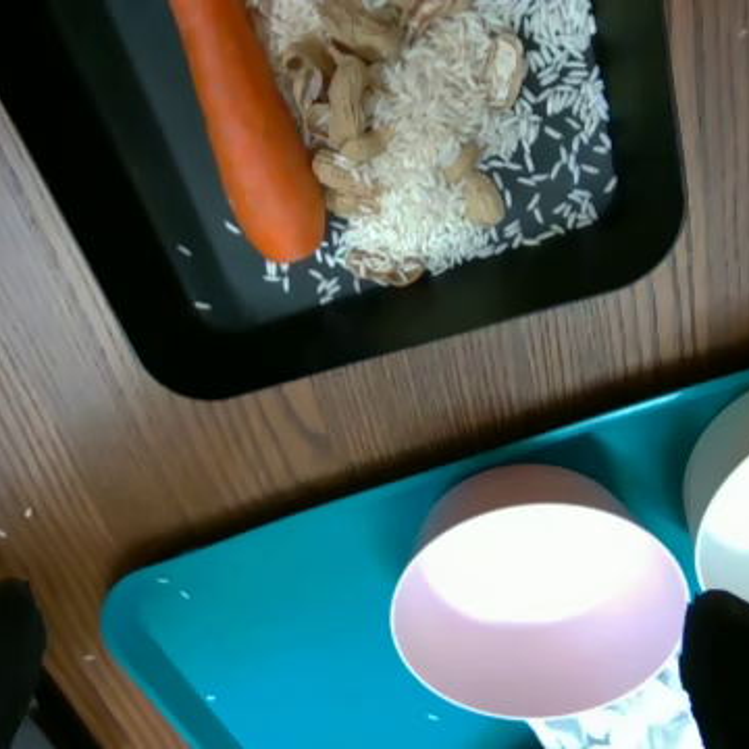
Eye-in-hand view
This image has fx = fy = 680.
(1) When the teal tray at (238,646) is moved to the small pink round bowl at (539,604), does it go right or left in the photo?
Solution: right
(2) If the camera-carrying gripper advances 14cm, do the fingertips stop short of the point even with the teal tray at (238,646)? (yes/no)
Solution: yes
